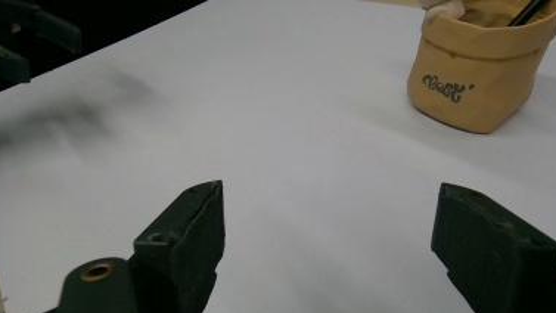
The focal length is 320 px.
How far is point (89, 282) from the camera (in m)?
0.060
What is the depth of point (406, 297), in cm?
16.2
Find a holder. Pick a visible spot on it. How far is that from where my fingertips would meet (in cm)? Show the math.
Where the fingertips would meet: pixel (322, 195), depth ≈ 11.2 cm
Holder: pixel (480, 67), depth ≈ 19.9 cm
Forward = object depth - fingertip depth = 19.9 - 11.2 = 8.7 cm
Right of the fingertips ≈ 10.5 cm
Down from the fingertips ≈ -7.5 cm
Straight-line distance = sqrt(forward^2 + right^2 + down^2) = sqrt(8.7^2 + 10.5^2 + (-7.5)^2) = 15.6 cm
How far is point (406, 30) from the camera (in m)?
0.371
